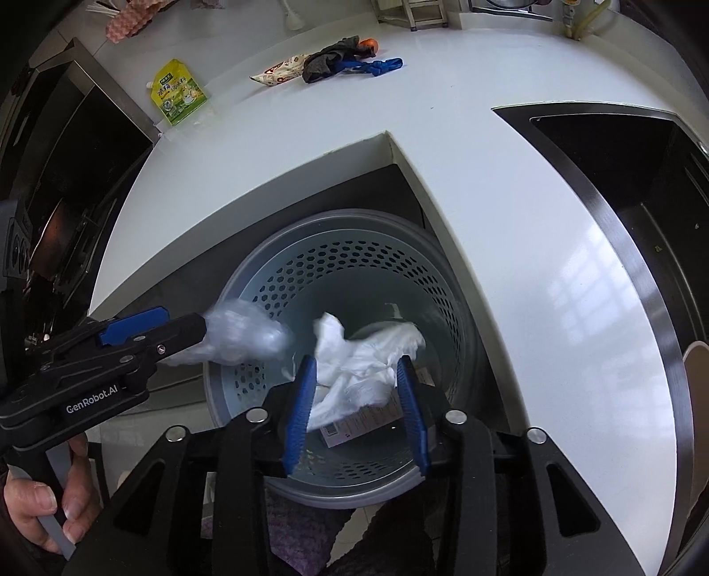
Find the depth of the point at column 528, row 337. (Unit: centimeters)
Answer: 10.5
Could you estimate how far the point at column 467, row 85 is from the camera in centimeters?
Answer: 18.7
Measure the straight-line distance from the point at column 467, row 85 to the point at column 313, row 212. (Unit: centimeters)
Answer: 20.9
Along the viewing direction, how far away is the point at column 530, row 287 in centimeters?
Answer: 11.2
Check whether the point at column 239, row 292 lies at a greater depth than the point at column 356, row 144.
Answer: yes
